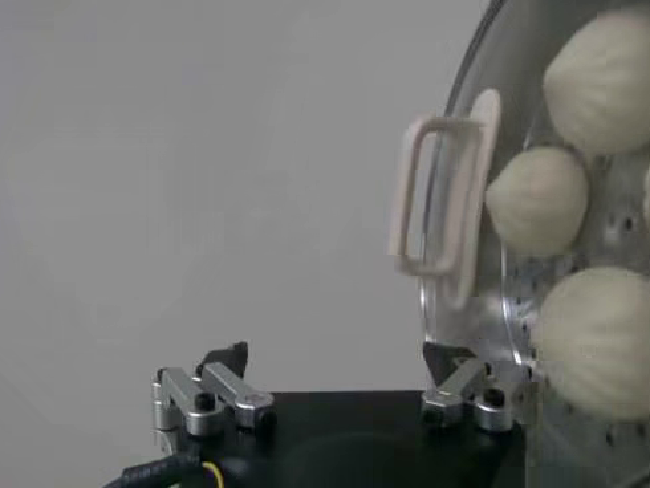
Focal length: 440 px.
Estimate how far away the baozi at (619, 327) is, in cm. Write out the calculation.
True size ≈ 7.5 cm
Edges: (582, 411), (643, 275)
Size in the image = √((643 − 582)² + (411 − 275)²) = 149 px
Depth = focal length × true size ÷ size in the image = 440 × 7.5 ÷ 149 = 22.1 cm
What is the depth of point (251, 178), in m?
0.55
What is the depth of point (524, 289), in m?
0.34
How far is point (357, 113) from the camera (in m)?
0.54
